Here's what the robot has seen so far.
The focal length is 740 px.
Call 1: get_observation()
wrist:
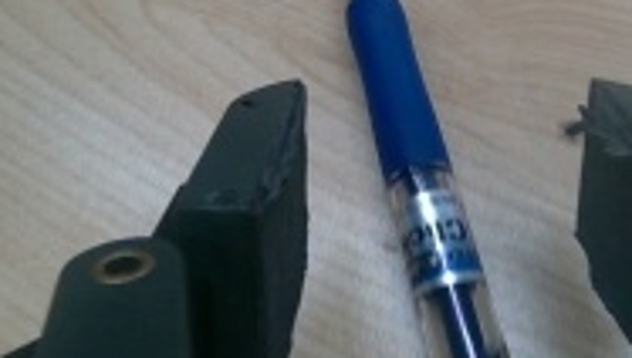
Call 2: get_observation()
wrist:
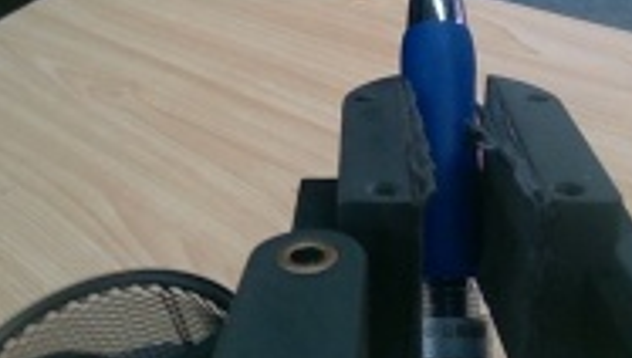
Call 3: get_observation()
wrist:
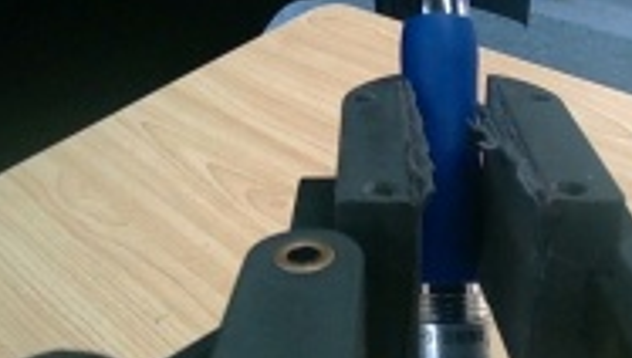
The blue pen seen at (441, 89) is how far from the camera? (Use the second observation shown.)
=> 3.9 inches
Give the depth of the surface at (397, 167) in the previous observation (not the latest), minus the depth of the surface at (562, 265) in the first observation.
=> -1.6 inches
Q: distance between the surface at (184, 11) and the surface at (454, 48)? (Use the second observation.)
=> 18.2 inches
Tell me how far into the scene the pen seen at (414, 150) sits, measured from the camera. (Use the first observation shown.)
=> 4.9 inches
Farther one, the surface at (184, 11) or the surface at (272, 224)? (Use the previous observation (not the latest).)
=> The surface at (184, 11)
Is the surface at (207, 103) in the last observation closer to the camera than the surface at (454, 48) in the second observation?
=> No
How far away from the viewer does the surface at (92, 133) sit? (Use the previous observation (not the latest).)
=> 17.5 inches
